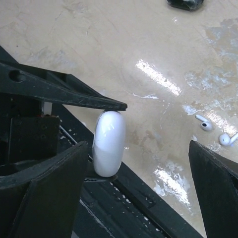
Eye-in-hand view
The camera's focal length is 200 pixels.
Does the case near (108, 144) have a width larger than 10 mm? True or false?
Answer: true
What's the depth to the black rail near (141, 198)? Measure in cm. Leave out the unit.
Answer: 32.4
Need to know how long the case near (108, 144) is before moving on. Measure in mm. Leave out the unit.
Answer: 53
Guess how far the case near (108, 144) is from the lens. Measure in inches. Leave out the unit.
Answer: 5.8
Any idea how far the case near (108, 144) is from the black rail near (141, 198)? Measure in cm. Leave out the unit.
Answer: 21.0
